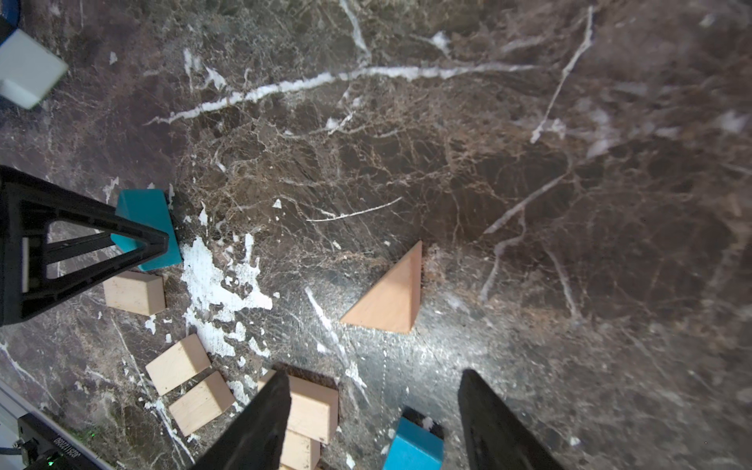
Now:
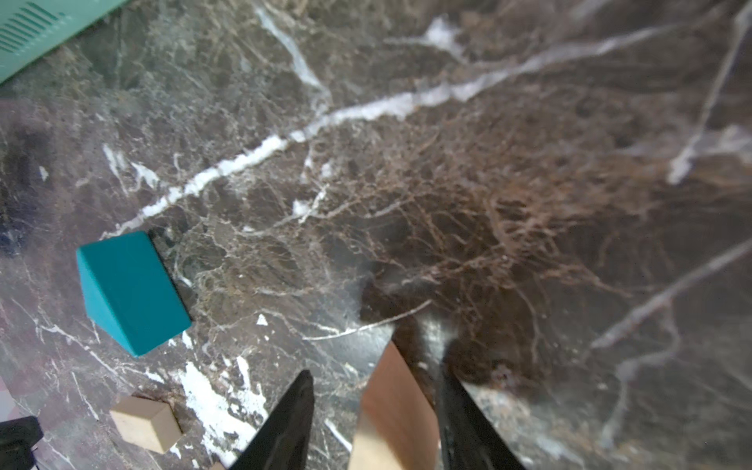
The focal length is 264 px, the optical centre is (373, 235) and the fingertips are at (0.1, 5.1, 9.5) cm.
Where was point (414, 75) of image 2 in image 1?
[421, 58]
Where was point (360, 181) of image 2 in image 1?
[376, 113]
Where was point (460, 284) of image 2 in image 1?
[421, 188]
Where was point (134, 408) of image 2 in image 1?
[130, 275]
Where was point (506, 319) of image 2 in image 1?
[442, 212]
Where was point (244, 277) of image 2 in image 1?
[274, 168]
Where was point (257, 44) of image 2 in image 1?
[333, 14]
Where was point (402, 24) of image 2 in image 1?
[421, 29]
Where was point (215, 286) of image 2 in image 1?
[246, 173]
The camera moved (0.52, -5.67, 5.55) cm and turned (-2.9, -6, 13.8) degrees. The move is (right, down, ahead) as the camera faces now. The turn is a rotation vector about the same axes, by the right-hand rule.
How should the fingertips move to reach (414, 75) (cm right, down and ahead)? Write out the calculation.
Match in image 1: (421, 58)
Lens distortion: small, but non-square pixels can throw off triangulation
Depth by eye ≈ 8.0 cm
Right of the camera ≈ 1.2 cm
Down from the camera ≈ -4.5 cm
Offset = (right, down, depth) - fingertips = (1.2, -4.5, 8.0) - (0.1, 5.1, 9.5) = (1.1, -9.6, -1.5) cm
If I closed now, would that point be between the fingertips? no
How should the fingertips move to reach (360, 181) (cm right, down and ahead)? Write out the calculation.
Match in image 1: (376, 113)
Lens distortion: small, but non-square pixels can throw off triangulation
Depth by eye ≈ 9.5 cm
Right of the camera ≈ -0.5 cm
Down from the camera ≈ -1.8 cm
Offset = (right, down, depth) - fingertips = (-0.5, -1.8, 9.5) - (0.1, 5.1, 9.5) = (-0.6, -6.9, 0.0) cm
If I closed now, would that point be between the fingertips? no
